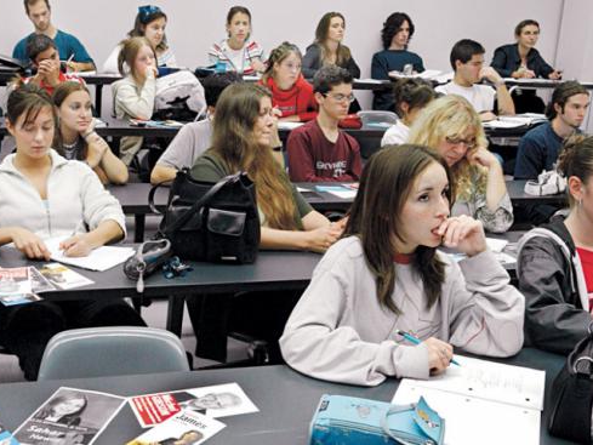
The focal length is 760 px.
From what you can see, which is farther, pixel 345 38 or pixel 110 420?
pixel 345 38

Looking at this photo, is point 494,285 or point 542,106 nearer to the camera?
point 494,285

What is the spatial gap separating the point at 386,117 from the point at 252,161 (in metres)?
3.43

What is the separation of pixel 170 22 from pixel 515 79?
380 cm

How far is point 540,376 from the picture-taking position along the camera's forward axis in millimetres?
1916

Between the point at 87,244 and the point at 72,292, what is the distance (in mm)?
415

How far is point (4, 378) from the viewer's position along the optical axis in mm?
3179

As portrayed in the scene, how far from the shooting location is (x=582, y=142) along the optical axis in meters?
2.45

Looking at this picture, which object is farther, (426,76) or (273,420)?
(426,76)

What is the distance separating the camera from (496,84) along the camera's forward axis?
25.1ft

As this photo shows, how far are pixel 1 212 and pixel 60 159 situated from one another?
0.33 m

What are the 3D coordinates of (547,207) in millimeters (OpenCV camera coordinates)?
(1482, -86, 4612)

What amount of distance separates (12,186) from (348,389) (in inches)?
68.7

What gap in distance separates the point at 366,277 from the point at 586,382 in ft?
2.02

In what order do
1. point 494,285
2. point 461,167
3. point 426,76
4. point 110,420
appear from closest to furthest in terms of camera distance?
point 110,420
point 494,285
point 461,167
point 426,76

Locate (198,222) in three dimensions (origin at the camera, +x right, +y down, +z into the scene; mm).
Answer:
(-348, 0, 2683)

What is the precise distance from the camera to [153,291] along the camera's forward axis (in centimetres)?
246

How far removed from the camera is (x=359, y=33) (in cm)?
933

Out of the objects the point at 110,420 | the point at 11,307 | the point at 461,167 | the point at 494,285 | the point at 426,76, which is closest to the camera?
the point at 110,420

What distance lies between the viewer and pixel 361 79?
883cm

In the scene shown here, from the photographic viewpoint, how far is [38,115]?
286 centimetres

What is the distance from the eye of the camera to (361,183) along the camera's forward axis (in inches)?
82.2

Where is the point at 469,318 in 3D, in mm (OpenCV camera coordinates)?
(469, 260, 2100)
